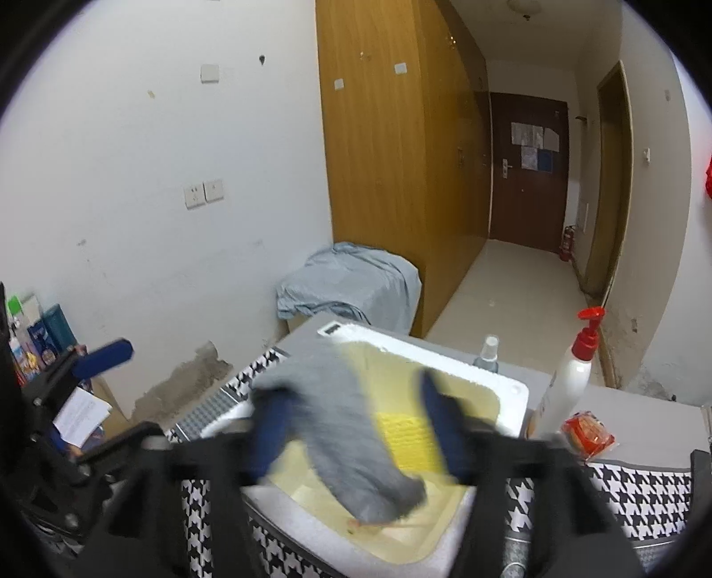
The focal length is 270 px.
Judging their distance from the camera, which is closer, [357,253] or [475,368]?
[475,368]

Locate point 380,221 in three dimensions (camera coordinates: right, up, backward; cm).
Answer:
(12.5, 42.8, -139.5)

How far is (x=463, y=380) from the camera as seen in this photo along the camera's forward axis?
19.1 centimetres

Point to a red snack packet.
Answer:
[587, 438]

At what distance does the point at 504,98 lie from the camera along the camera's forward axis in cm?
232.4

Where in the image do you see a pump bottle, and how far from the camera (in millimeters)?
(574, 383), 198 millimeters

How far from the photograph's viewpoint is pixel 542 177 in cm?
257.0

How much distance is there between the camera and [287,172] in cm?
119.7

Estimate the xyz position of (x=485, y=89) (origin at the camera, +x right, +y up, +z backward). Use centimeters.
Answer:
(148.6, 246.9, -215.6)

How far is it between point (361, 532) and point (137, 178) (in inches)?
42.94

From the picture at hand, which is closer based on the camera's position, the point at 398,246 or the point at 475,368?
the point at 475,368

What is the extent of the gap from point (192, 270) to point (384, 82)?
3.990 feet

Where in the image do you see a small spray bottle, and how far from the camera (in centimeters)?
(487, 356), 28.1 centimeters

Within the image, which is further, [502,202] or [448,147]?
[502,202]

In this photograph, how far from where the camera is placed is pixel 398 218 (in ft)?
4.36

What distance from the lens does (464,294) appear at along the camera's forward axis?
212.7 cm

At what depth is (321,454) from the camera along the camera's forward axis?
9.7 cm

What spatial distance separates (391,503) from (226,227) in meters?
1.15

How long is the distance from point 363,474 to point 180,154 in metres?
1.11

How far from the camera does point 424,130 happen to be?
1.03 meters
